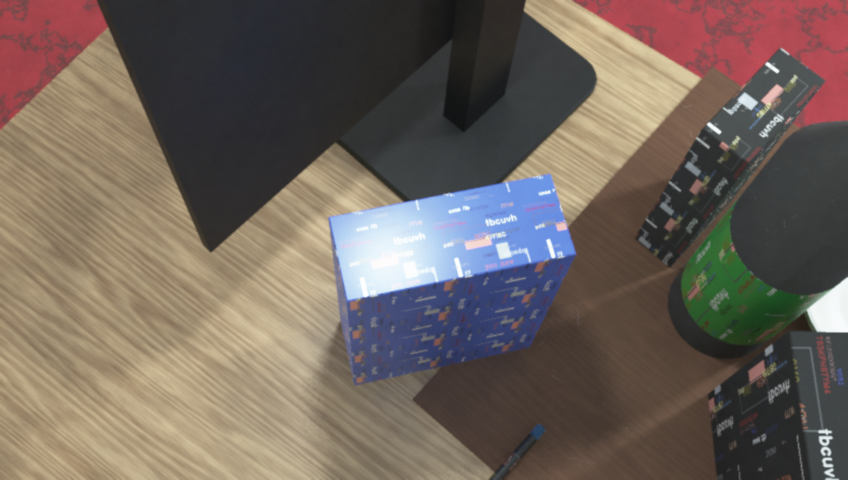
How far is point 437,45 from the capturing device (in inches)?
29.08

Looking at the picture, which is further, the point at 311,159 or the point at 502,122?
the point at 502,122

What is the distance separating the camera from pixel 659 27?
1.768m

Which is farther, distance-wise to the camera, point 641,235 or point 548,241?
point 641,235

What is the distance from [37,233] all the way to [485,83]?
39.5 centimetres

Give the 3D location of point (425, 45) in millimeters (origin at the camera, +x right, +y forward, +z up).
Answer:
(1, 720, 145)

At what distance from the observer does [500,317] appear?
2.249ft

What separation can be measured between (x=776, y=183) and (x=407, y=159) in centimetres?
34.2

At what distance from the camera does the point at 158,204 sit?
822 mm

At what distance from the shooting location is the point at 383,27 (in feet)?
2.110

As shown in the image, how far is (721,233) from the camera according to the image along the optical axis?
67.9 centimetres

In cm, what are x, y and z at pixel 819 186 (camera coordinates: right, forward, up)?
(23.0, 56.1, 3.1)

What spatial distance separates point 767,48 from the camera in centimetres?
176.0

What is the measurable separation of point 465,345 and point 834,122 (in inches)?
11.94

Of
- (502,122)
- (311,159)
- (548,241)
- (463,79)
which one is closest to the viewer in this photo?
(548,241)

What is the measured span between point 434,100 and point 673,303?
0.273 m

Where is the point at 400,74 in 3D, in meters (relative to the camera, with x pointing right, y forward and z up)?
(-0.018, 0.721, 0.124)

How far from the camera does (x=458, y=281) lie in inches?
23.36

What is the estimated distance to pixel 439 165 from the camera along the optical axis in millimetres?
837

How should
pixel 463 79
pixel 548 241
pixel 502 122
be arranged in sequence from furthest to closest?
pixel 502 122 > pixel 463 79 > pixel 548 241

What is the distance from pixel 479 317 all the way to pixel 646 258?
0.696 feet

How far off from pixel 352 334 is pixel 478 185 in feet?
0.783

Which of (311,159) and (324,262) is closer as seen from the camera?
(311,159)
